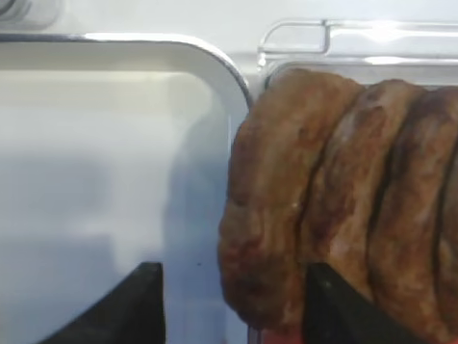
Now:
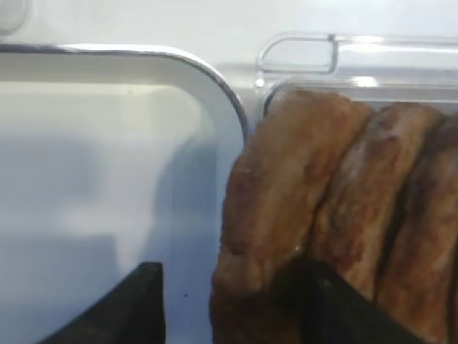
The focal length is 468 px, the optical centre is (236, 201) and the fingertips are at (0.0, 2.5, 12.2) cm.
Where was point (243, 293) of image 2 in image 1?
[245, 238]
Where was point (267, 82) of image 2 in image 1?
[268, 62]
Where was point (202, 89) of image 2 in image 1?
[213, 74]
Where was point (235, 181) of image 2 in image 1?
[239, 142]
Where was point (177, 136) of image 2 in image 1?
[190, 118]
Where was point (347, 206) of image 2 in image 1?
[340, 167]
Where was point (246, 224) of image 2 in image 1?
[248, 177]
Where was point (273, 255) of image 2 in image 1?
[271, 205]
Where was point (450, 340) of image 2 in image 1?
[436, 290]
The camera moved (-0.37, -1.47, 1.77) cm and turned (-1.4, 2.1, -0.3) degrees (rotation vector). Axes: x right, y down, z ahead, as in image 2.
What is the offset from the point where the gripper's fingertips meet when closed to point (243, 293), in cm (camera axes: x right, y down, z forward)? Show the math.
In image 1: (245, 238)
Lens distortion: small
Without the rotation = (245, 238) rotated by (1.4, -2.1, 0.3) degrees = (228, 227)
Parallax in y = 227 - 293 = -66 px
Pixels from centre = 227 - 201 = 26 px
Depth = (focal length * move down - pixels from centre * move ahead) / parallax = (468 * (-1.47) - 26 * 1.77) / (-66) = (-687.96 - 46.02) / (-66) = -733.98 / (-66) = 11.1 cm
Right of the camera = (x - centre x) * depth / focal length = (243 - 236) * 11.1 / 468 = 0.2 cm
Down from the camera = (y - centre y) * depth / focal length = (293 - 201) * 11.1 / 468 = 2.2 cm
From the fingertips = (right, down, depth) - fingertips = (0.2, 2.2, 11.1) - (0.0, 2.5, 12.2) = (0.2, -0.3, -1.1) cm
Would closing now pinch that exact spot? yes
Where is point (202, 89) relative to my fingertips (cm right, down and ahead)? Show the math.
In image 1: (213, 74)
Lens distortion: small
Without the rotation = (213, 74) rotated by (1.4, -2.1, 0.3) degrees = (196, 61)
Parallax in y = 61 - 89 = -28 px
Pixels from centre = 61 - 201 = -140 px
Depth = (focal length * move down - pixels from centre * move ahead) / parallax = (468 * (-1.47) - (-140) * 1.77) / (-28) = (-687.96 - (-247.8)) / (-28) = -440.16 / (-28) = 15.7 cm
Right of the camera = (x - centre x) * depth / focal length = (202 - 236) * 15.7 / 468 = -1.1 cm
Down from the camera = (y - centre y) * depth / focal length = (89 - 201) * 15.7 / 468 = -3.8 cm
From the fingertips = (right, down, depth) - fingertips = (-1.1, -3.8, 15.7) - (0.0, 2.5, 12.2) = (-1.1, -6.3, 3.5) cm
Would closing now pinch that exact spot? no
